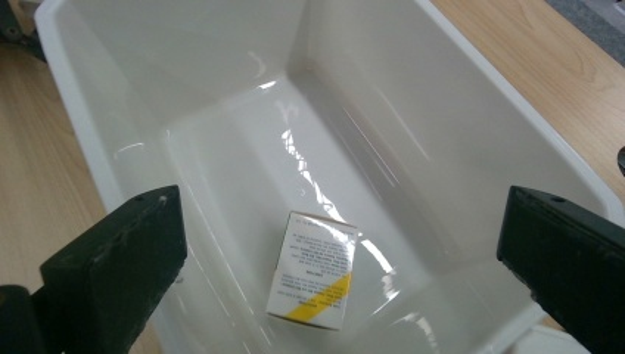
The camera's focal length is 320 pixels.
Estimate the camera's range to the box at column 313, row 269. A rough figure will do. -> ~190 millimeters
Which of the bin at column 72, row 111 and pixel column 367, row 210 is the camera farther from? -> pixel column 367, row 210
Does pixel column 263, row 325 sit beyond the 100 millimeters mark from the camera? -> yes
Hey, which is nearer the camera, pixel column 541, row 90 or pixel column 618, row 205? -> pixel column 618, row 205
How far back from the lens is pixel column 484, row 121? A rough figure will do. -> ~186 millimeters
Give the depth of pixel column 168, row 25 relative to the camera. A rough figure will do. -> ~207 millimeters
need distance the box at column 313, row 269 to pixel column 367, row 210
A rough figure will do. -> ~86 millimeters
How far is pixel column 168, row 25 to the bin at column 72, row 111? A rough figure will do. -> ~100 millimeters
